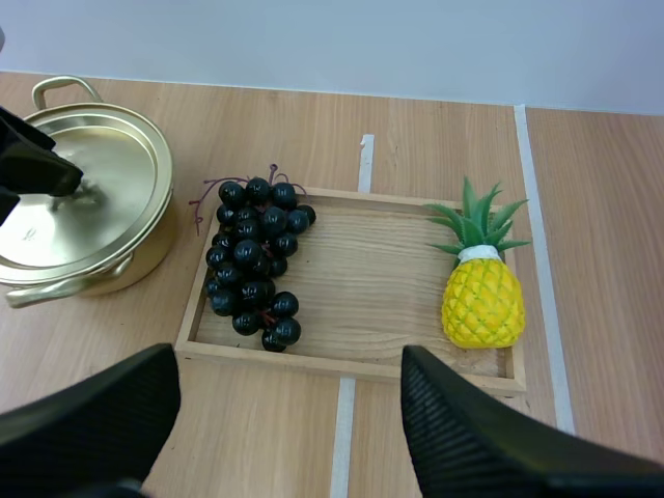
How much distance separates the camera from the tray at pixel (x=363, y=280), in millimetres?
I'd estimate 345 millimetres.
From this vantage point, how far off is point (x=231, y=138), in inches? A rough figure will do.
Estimated at 17 inches.
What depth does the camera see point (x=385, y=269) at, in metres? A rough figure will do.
0.35 metres from the camera.
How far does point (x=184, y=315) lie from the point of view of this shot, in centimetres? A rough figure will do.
34 centimetres, roughly.
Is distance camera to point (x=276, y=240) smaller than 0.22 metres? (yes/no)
no
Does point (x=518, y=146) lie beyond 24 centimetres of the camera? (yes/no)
yes
